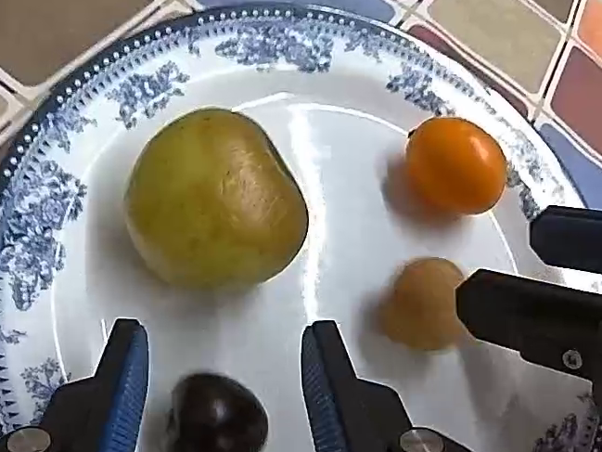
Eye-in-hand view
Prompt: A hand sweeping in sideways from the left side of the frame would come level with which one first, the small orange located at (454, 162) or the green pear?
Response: the green pear

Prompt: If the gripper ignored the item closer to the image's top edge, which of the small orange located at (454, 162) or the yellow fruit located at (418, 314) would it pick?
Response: the yellow fruit

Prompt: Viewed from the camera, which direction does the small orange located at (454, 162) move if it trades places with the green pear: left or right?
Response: left

